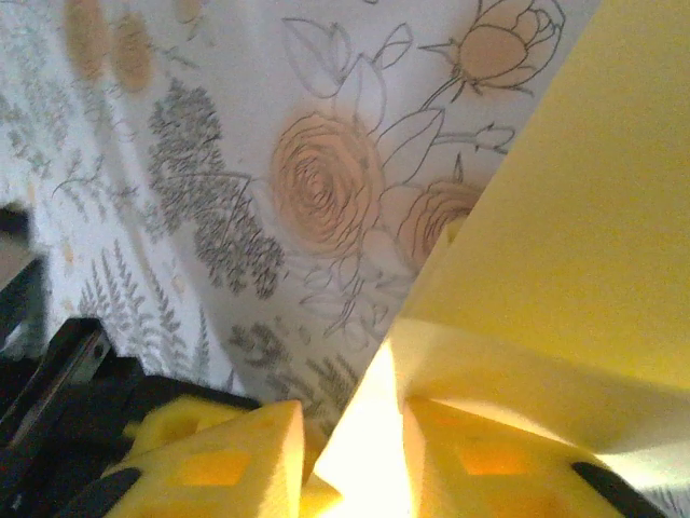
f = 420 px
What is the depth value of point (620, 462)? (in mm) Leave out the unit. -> 72
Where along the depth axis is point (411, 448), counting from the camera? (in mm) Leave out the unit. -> 84
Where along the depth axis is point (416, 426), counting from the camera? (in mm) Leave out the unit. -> 78
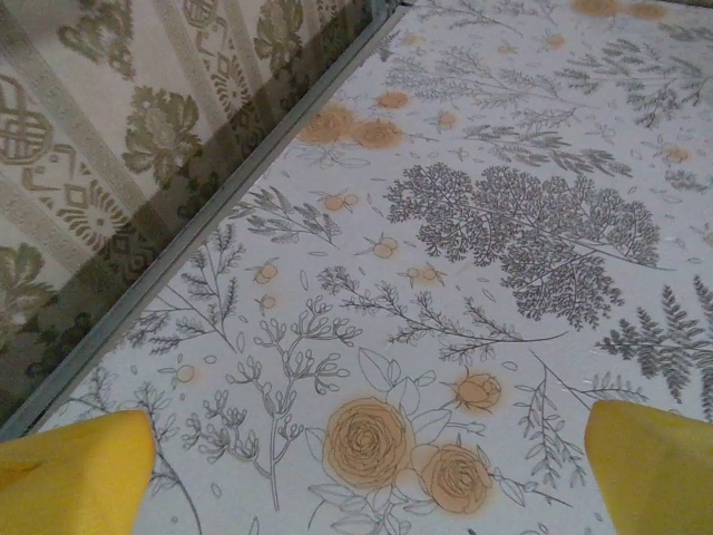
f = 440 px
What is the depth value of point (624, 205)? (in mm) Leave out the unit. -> 255
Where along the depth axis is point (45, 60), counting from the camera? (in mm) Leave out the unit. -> 216
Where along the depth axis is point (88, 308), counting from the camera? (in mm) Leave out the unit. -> 286
